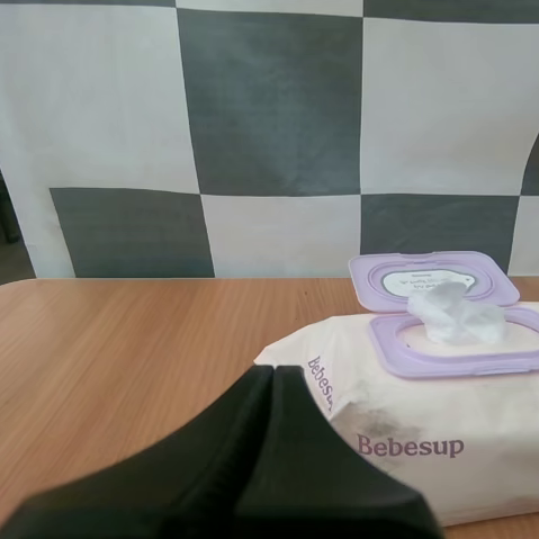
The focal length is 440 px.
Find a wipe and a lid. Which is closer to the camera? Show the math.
Wipe: pixel (454, 320), depth ≈ 24.3 cm
Lid: pixel (386, 279), depth ≈ 29.4 cm
Comparison: 24.3 < 29.4
Answer: wipe
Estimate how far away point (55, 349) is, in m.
0.35
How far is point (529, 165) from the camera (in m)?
0.41
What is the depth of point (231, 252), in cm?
45.4
